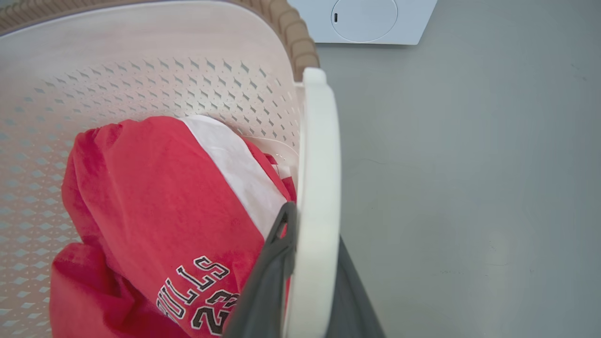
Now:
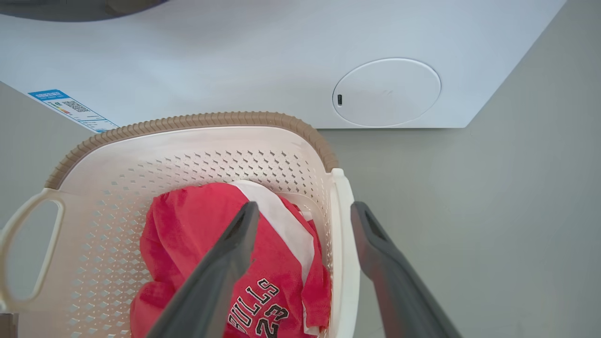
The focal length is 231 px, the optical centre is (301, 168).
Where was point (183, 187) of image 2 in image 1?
[121, 121]
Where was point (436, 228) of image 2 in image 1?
[462, 199]
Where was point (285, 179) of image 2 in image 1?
[257, 117]
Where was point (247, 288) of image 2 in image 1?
[178, 268]
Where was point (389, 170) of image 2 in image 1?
[406, 116]
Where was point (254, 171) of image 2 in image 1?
[211, 100]
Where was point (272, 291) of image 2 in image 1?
[218, 272]
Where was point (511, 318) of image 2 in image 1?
[542, 323]
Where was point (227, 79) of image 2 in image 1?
out of view
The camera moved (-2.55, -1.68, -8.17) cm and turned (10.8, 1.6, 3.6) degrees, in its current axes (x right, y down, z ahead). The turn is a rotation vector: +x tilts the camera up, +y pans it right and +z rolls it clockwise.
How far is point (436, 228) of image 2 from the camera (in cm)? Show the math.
In image 1: (462, 199)
Lens distortion: small
Corrected for the turn = (462, 199) rotated by (-10.8, -1.6, -3.6) degrees = (462, 234)
Shift in x = 462 - 436 = 26 px
Pixels from centre = 462 - 301 = 161 px
Depth = (focal length * move right - pixels from centre * move ahead) / shift = (231 * (-2.55) - 161 * (-8.17)) / 26 = (-589.05 - (-1315.37)) / 26 = 726.32 / 26 = 27.9 cm
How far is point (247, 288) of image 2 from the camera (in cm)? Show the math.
In image 1: (178, 268)
Lens distortion: small
Corrected for the turn = (178, 268) rotated by (-10.8, -1.6, -3.6) degrees = (164, 337)
Shift in x = 164 - 247 = -83 px
Pixels from centre = 164 - 301 = -137 px
Depth = (focal length * move right - pixels from centre * move ahead) / shift = (231 * (-2.55) - (-137) * (-8.17)) / (-83) = (-589.05 - 1119.29) / (-83) = -1708.34 / (-83) = 20.6 cm
